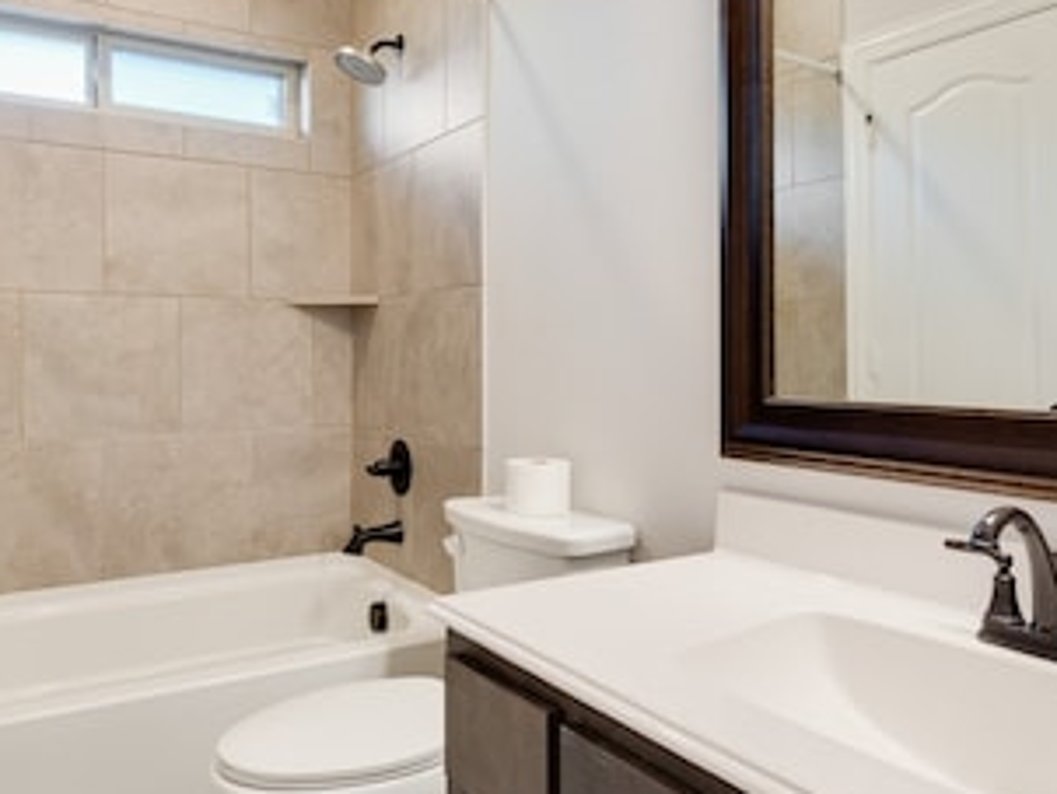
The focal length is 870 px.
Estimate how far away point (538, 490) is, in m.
1.734
